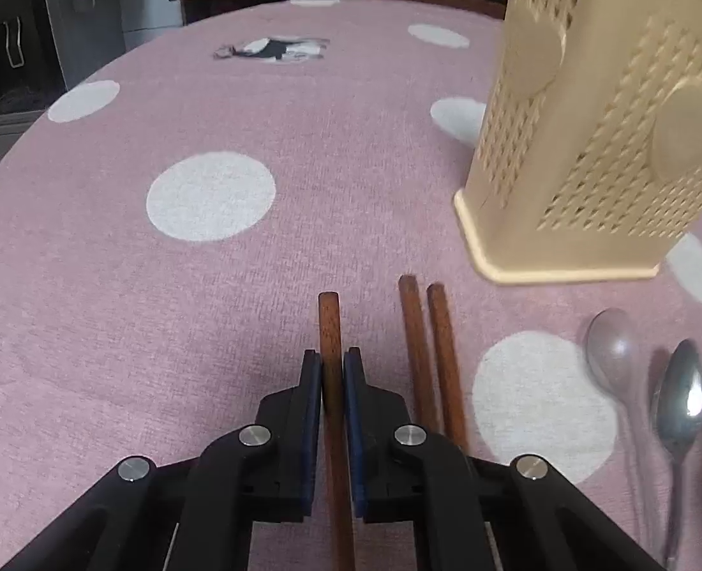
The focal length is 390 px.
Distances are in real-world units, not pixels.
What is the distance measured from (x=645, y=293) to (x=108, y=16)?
99.4cm

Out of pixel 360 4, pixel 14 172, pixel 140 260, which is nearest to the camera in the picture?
pixel 140 260

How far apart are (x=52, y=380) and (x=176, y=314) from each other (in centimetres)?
6.4

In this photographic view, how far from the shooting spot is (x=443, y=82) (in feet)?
0.961

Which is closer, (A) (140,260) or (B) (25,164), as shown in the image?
(A) (140,260)

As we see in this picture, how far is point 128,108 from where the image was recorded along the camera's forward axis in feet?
0.788

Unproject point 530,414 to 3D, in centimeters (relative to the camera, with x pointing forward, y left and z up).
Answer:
(13.8, -7.1, -5.2)

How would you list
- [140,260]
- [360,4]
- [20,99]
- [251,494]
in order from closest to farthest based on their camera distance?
[251,494] → [140,260] → [360,4] → [20,99]

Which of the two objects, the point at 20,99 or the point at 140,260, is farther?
the point at 20,99

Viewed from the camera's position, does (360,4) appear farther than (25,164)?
Yes

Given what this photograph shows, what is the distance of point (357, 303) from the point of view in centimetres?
16.2

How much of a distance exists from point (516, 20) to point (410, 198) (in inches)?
4.25

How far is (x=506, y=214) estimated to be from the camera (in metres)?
0.152

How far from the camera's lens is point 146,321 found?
147mm

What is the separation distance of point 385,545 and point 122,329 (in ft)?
0.426

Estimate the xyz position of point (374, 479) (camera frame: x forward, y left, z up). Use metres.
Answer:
(0.072, -0.005, -0.039)

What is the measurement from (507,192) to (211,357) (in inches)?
5.29

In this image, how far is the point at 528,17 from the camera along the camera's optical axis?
105mm

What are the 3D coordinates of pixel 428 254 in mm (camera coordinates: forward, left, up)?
(181, -36, 14)

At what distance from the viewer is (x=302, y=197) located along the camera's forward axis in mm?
195

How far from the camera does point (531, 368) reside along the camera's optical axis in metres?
0.150

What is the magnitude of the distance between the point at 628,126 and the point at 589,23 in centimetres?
4.1

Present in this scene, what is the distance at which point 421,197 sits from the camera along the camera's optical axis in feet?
0.664
